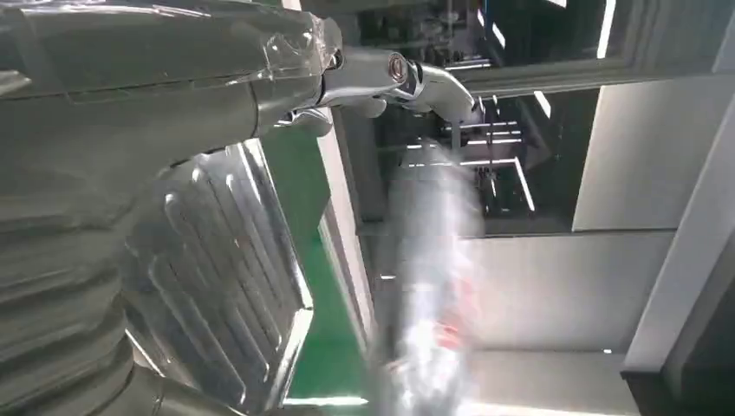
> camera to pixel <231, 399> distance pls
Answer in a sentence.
Its depth is about 34.2cm.
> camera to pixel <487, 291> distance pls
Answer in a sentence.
Its depth is about 313.3cm.
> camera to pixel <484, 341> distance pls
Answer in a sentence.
Its depth is about 341.8cm.
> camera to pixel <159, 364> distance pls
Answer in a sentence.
Its depth is about 25.4cm.
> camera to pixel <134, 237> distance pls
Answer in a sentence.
Its depth is about 24.1cm.
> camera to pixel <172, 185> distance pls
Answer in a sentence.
Its depth is about 28.0cm.
